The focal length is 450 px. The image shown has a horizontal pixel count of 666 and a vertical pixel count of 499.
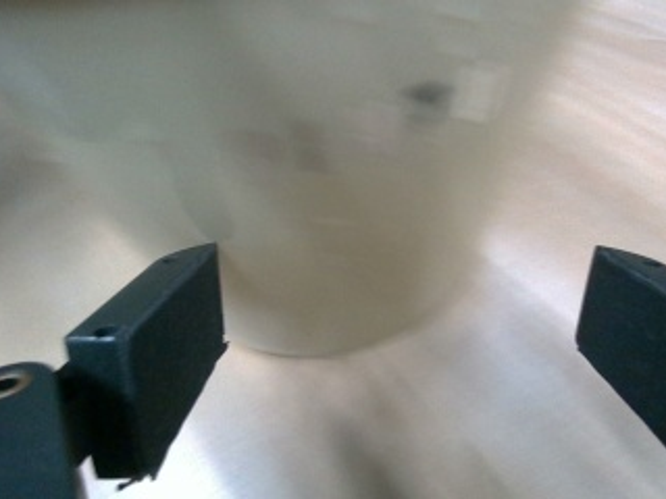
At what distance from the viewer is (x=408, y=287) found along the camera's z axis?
15.4 cm

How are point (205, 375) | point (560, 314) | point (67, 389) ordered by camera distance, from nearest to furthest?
point (67, 389)
point (205, 375)
point (560, 314)

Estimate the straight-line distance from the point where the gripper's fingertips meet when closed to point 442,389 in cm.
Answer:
5.8

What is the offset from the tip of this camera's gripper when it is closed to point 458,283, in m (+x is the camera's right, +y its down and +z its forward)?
(0.034, 0.007, 0.059)

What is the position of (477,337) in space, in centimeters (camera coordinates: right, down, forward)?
(5.1, 3.1, 15.7)

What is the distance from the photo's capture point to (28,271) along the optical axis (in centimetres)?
19.6

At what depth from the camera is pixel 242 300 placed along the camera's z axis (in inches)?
5.42

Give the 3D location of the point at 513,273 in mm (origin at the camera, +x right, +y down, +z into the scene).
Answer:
(69, 9, 171)

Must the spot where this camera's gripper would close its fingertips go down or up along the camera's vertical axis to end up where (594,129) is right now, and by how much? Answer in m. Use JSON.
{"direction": "up", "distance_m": 0.065}

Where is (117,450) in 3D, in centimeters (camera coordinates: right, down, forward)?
(-3.1, 2.9, 6.6)

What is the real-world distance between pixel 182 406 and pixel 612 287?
77 mm

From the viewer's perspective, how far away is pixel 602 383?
0.143 metres

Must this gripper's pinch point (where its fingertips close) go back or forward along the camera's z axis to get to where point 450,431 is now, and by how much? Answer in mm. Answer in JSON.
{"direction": "forward", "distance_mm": 28}

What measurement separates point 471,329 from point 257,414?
7.9 cm

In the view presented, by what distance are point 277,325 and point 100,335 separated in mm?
88

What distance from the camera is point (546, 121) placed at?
22.0cm

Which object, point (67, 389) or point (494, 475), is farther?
point (494, 475)

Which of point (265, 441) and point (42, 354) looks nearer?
point (265, 441)

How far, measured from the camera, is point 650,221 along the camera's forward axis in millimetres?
178

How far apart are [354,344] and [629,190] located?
0.454 feet

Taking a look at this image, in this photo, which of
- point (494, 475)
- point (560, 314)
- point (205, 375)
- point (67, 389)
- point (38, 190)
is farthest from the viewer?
point (38, 190)

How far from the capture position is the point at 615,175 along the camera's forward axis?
0.639 ft

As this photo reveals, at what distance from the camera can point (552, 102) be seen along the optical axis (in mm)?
228

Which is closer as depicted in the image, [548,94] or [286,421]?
[286,421]

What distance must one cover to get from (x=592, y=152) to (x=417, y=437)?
155mm

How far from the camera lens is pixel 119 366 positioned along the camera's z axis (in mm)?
62

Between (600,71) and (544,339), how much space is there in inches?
6.75
